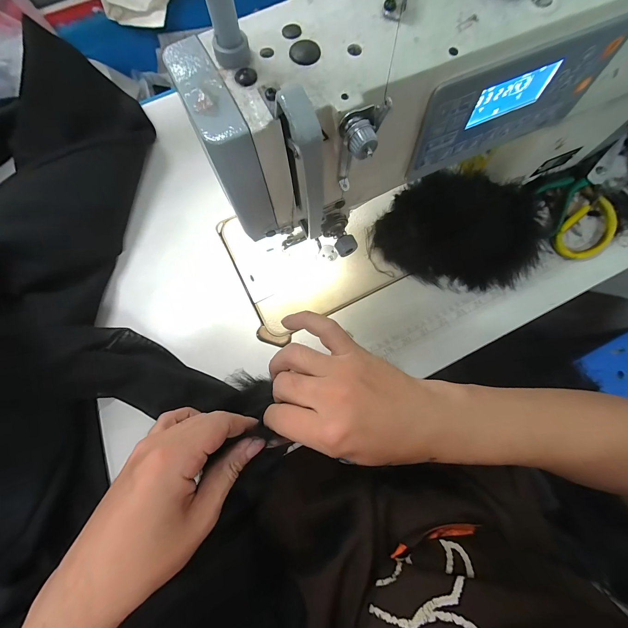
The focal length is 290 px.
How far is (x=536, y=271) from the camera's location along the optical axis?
35.3 centimetres

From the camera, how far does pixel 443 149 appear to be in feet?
0.69

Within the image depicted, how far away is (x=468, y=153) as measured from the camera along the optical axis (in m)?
0.23

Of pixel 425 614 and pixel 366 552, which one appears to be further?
pixel 366 552

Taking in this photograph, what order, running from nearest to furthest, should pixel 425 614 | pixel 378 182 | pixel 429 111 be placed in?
pixel 429 111 → pixel 378 182 → pixel 425 614

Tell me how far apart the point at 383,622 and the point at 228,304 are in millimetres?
365

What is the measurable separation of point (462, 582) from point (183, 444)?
0.983 ft

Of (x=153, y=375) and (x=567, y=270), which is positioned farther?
(x=567, y=270)

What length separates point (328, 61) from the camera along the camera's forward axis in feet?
0.51

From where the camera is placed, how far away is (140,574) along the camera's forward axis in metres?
0.17

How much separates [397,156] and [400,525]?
1.431 feet

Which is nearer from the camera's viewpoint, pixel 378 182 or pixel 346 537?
pixel 378 182

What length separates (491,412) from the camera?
0.21 m

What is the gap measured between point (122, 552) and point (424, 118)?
1.029 feet

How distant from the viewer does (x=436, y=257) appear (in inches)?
14.22

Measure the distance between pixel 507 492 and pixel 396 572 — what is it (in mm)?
186

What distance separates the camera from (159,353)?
331mm

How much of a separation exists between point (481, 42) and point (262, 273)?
279 millimetres

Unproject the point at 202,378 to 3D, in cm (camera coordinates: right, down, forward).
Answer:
(-12.7, 7.3, 32.7)

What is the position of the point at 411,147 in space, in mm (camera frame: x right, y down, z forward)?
(67, -115, 199)

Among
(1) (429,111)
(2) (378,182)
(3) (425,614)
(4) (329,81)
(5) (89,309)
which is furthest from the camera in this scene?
(5) (89,309)

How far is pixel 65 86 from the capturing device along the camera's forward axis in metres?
0.36

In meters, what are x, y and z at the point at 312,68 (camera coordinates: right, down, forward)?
(-0.001, -0.131, 0.153)
